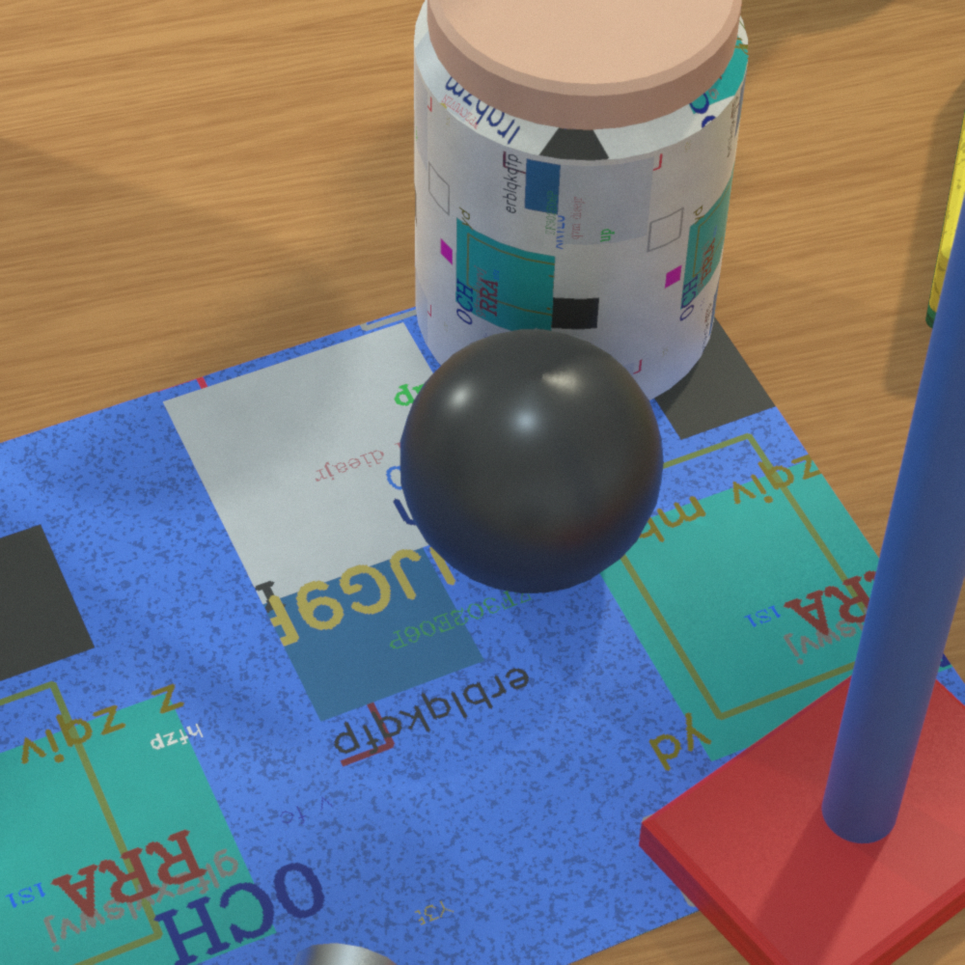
Prompt: What's the depth of the ball near 531,460 in this frame, in m? Digits only.
Response: 0.618

Prompt: Depth check: is the spot at pixel 931,675 in front of the spot at pixel 871,12 from the camera's point of view?
Response: Yes.

Prompt: How far away does the spot at pixel 730,0 sit from the point where this was shot, in m? Digits only.
Response: 0.625

